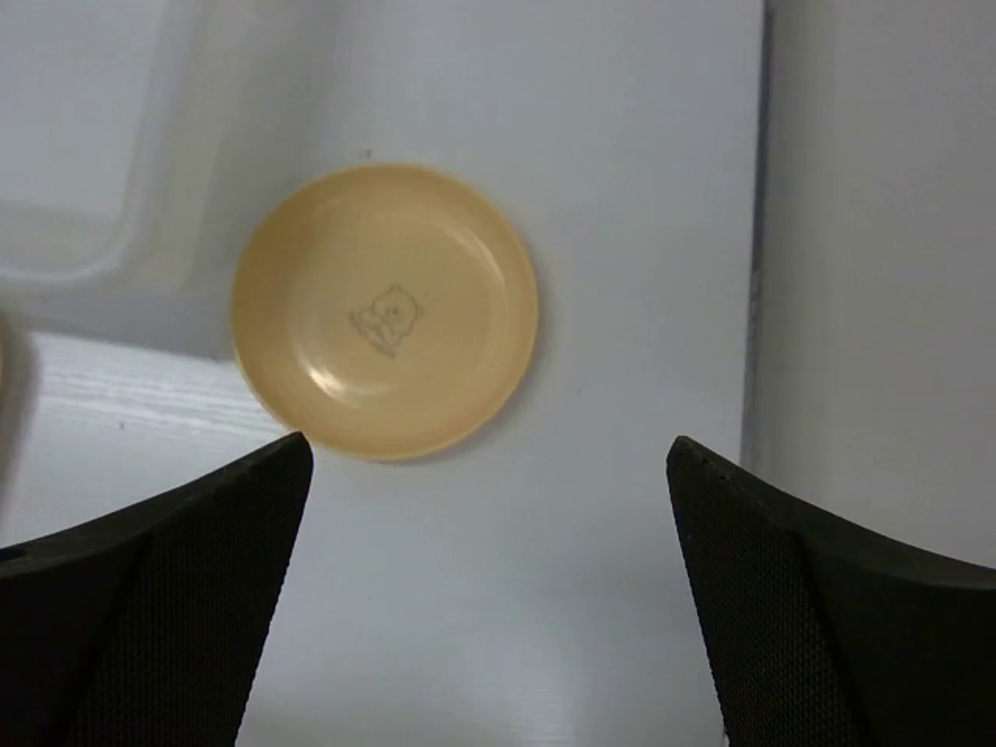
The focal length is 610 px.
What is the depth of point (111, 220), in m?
0.41
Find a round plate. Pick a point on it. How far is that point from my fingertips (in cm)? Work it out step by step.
Where the fingertips would meet: at (487, 447), depth ~ 14.9 cm
Round plate: at (385, 304), depth ~ 42.1 cm
Forward = object depth - fingertip depth = 42.1 - 14.9 = 27.2 cm
Right of the fingertips ~ -8.1 cm
Down from the fingertips ~ -6.4 cm
Straight-line distance = sqrt(forward**2 + right**2 + down**2) = sqrt(27.2**2 + (-8.1)**2 + (-6.4)**2) = 29.1 cm
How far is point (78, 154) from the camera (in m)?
0.41
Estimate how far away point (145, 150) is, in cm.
41.9
